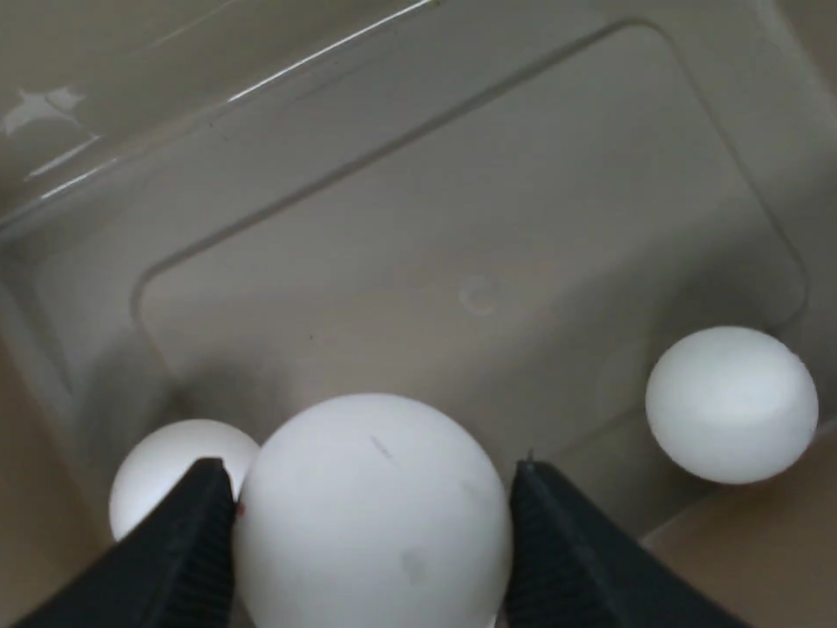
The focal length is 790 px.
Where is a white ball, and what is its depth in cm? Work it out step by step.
Pixel: (732, 412)
Edge pixels: (732, 327), (732, 483)
Size in pixels = 483 - 327 = 156 px
Real size ≈ 3.9 cm
Depth = focal length * real size / size in pixels = 790 * 3.9 / 156 = 19.8 cm
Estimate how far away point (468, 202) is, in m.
0.224
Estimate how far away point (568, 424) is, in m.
0.220
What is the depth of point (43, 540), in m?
0.187
